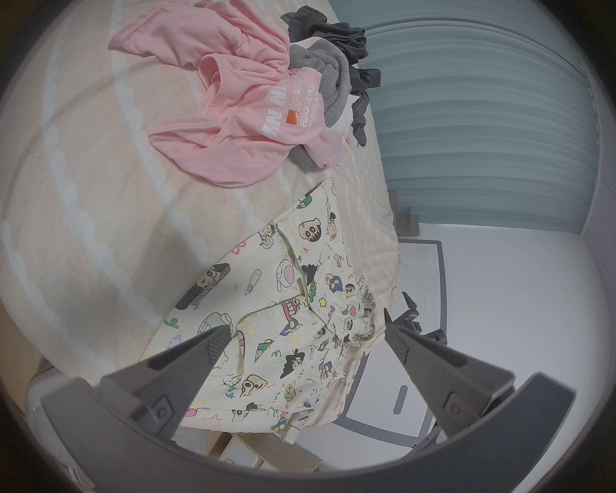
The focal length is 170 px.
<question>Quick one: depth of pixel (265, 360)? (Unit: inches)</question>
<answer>Somewhere near 8.6 in.</answer>
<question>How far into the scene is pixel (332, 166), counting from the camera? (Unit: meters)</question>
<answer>It's roughly 0.294 m from the lens.</answer>
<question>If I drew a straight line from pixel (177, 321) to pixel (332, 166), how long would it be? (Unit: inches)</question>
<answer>Close to 13.0 in.</answer>
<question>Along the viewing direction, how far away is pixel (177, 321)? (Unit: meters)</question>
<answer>I'd estimate 0.126 m.</answer>
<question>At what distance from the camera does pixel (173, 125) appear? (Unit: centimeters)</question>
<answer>About 9.5 cm from the camera.</answer>
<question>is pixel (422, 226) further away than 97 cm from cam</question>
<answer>yes</answer>
